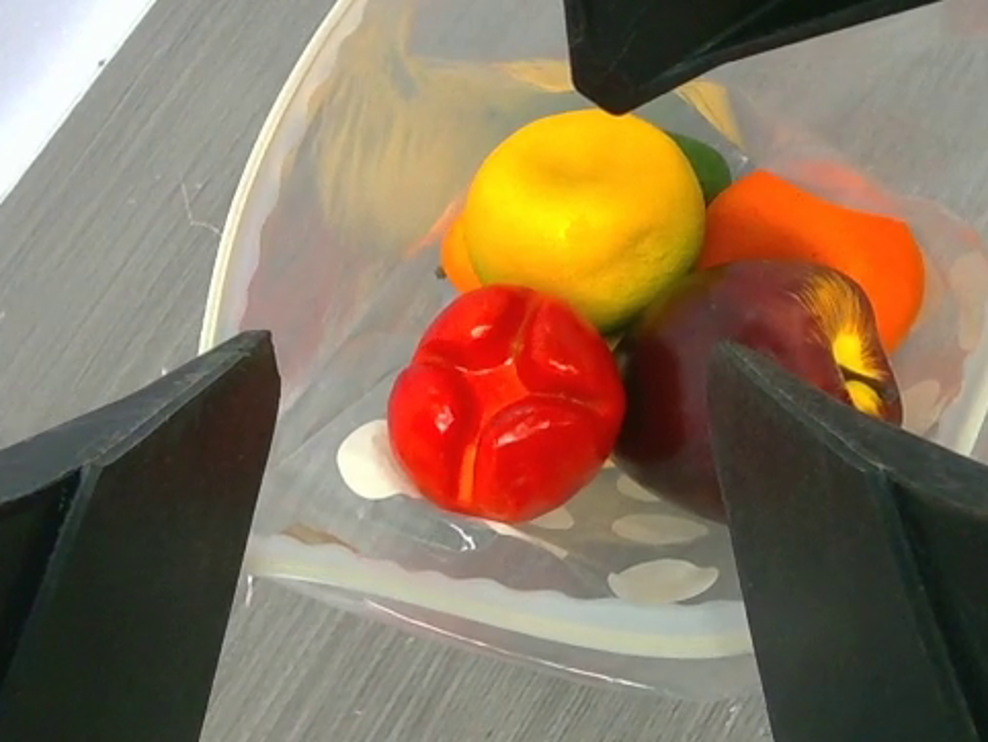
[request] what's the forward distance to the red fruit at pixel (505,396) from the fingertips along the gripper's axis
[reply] ~2.1 cm.
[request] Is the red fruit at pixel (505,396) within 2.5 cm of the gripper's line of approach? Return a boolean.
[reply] False
